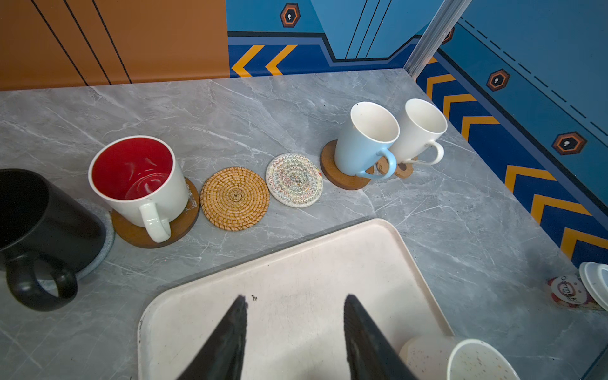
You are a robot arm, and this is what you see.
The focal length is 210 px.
Prompt: The red-inside cup at [137, 177] or the rattan coaster at [234, 198], which one's closer?
Response: Pretty sure it's the red-inside cup.

Prompt: The point at [320, 126] or the point at [394, 319], which one's closer?
Response: Pretty sure it's the point at [394, 319].

Prompt: The point at [464, 207] or the point at [298, 202], which one's closer?
Response: Pretty sure it's the point at [298, 202].

Prompt: The point at [391, 319] or the point at [387, 252], which one's closer?
Response: Pretty sure it's the point at [391, 319].

Prompt: If I'm looking through this camera, how far away is the point at [153, 236]? In cm, please. No need to be exact.
Response: 23 cm.

